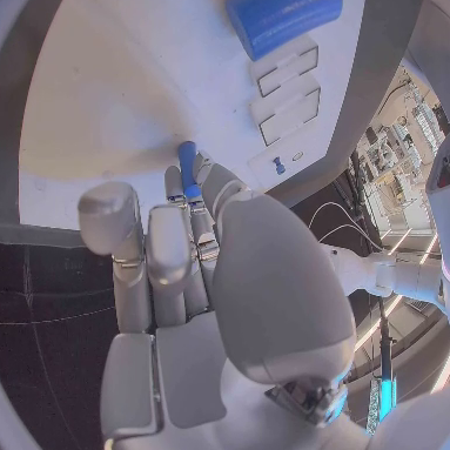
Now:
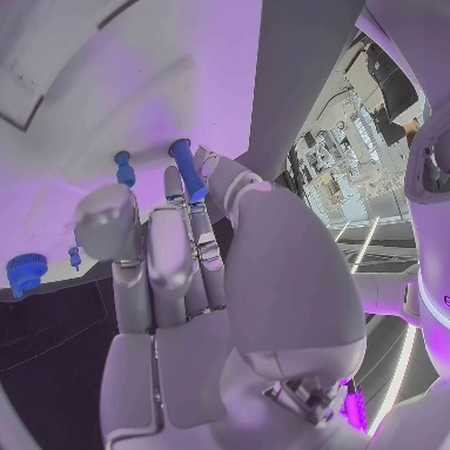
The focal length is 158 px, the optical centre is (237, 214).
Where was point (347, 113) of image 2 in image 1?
[408, 108]
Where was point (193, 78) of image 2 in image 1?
[311, 125]
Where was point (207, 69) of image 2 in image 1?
[317, 122]
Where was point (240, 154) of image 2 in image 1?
[320, 158]
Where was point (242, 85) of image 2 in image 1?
[329, 124]
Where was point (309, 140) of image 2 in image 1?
[371, 136]
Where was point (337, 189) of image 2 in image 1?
[400, 191]
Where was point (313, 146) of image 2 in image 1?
[374, 142]
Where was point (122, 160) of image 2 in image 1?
[277, 160]
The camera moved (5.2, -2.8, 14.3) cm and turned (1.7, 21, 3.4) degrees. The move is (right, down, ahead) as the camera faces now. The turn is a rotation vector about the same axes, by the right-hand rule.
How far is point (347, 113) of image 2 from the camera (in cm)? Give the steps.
Same point in image 1: (408, 108)
Lens distortion: too large to triangulate
Estimated depth ≈ 189.6 cm
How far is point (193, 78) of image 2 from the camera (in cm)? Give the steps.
Same point in image 1: (311, 125)
Lens distortion: too large to triangulate
Estimated depth ≈ 9.0 cm
